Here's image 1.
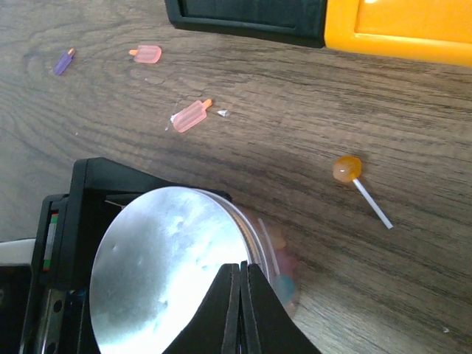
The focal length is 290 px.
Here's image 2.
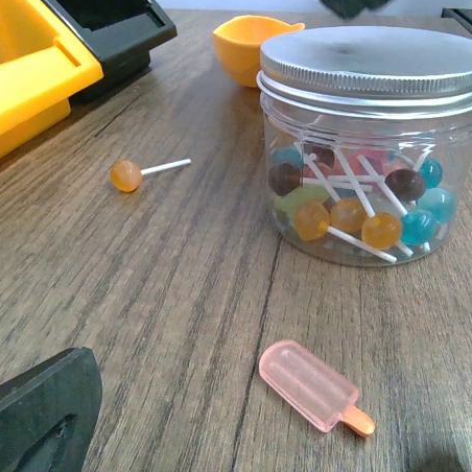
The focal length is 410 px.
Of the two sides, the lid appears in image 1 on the left.
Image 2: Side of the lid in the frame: right.
